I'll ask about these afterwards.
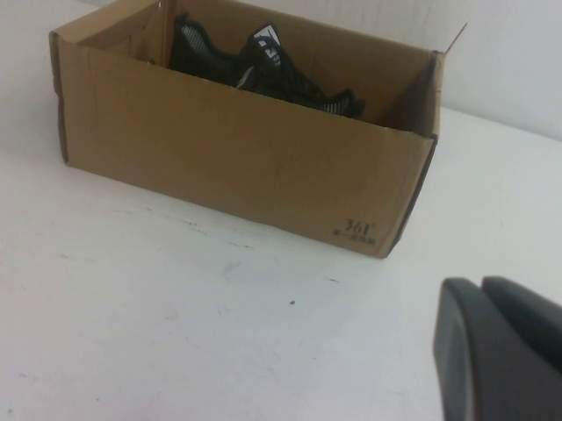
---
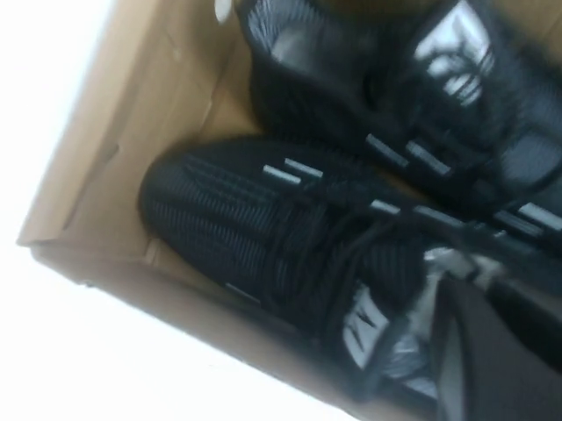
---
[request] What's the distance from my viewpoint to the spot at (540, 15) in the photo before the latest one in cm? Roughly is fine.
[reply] Its depth is about 66 cm.
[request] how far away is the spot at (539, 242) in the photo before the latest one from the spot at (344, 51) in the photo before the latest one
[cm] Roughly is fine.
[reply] That's roughly 28 cm.
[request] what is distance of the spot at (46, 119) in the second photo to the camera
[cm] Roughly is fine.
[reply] 41 cm or so.
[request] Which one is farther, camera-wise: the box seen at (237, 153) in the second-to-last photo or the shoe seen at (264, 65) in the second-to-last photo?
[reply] The farther one is the shoe.
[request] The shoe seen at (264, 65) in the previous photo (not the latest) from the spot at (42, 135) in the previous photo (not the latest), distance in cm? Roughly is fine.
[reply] I get 24 cm.
